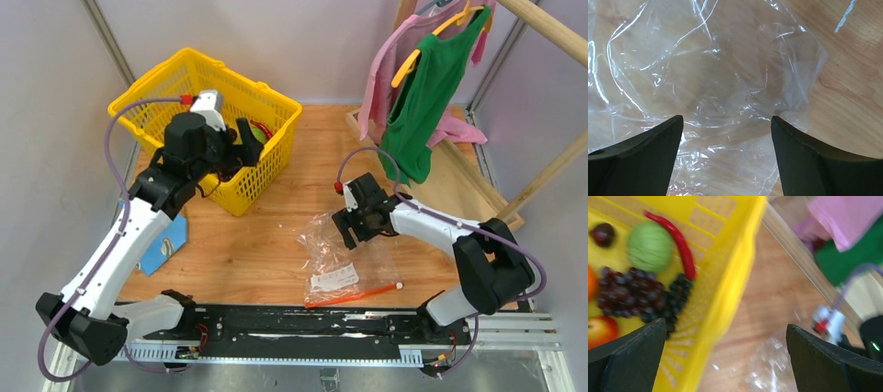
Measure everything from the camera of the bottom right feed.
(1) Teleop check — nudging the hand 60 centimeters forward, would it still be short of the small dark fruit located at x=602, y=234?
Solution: no
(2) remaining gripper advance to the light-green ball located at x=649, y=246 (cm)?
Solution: 21.9
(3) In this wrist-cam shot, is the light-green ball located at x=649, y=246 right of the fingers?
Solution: no
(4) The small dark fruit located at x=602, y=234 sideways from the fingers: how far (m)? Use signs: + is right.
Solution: -0.246
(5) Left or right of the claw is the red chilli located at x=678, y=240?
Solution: left
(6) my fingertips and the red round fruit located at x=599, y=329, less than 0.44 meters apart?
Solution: yes
